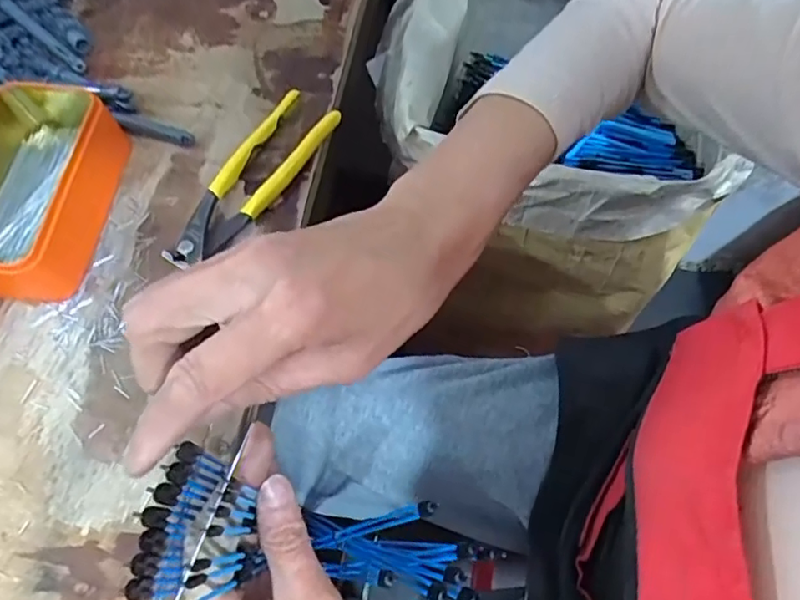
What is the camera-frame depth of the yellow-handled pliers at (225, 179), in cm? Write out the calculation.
Opposite edges: (299, 94), (163, 258)
Actual size parallel to the image plane ~ 15.6 cm
Size in the image = sqrt((299 - 163)**2 + (258 - 94)**2) = 213 px
Focal length ~ 580 px
Distance = focal length * actual size / size in the image = 580 * 15.6 / 213 = 42.5 cm
